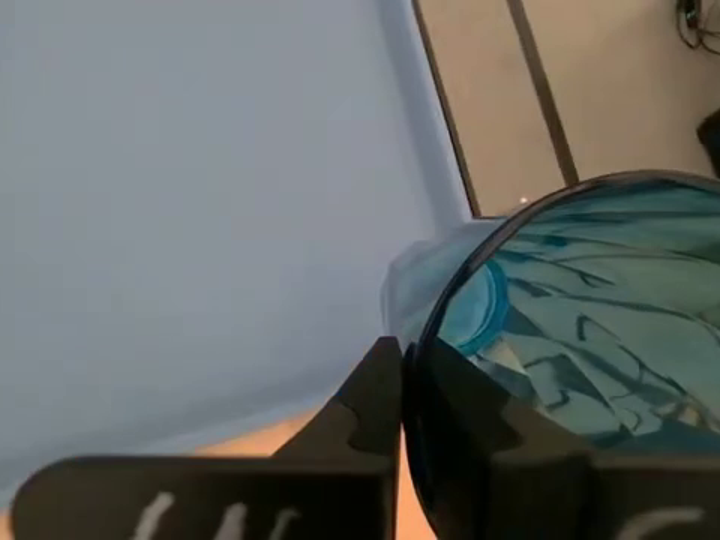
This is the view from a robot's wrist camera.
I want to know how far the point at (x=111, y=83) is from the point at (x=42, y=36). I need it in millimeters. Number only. 42
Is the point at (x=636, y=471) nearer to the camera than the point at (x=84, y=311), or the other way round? point at (x=636, y=471)
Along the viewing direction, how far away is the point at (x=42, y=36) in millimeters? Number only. 272
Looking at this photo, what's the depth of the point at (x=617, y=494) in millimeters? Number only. 35
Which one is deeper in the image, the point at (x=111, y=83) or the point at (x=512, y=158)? point at (x=512, y=158)
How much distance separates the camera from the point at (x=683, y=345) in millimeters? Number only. 134
